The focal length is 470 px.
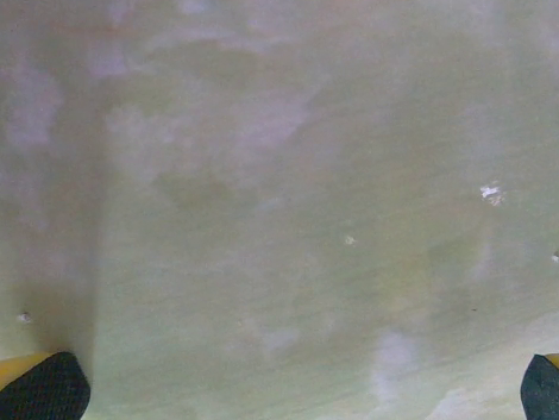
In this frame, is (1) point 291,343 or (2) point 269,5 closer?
(2) point 269,5

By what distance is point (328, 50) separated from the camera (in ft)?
0.255

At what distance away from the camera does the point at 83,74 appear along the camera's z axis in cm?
7.5

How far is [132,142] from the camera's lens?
0.080 meters

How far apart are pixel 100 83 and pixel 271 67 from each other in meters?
0.028

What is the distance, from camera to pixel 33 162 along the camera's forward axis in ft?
0.259

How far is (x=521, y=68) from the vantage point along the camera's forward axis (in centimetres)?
8.2

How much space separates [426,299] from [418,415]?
0.031 metres

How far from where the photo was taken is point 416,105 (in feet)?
0.272

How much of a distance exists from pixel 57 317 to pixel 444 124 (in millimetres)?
81

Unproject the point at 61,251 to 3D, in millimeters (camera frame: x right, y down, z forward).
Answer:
(-39, 7, 85)

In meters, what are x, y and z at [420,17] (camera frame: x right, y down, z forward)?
(0.024, -0.033, 0.077)

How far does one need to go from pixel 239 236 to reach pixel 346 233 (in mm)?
21

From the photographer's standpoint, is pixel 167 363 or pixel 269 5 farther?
pixel 167 363

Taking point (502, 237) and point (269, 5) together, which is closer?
point (269, 5)

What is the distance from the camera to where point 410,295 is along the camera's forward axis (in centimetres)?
9.7

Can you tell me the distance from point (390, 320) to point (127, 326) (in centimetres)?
5.3

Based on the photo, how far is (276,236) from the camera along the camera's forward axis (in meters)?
0.089

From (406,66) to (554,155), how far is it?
36 millimetres

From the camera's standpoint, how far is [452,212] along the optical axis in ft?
0.299

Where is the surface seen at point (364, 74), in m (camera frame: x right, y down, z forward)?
(0.015, -0.023, 0.080)
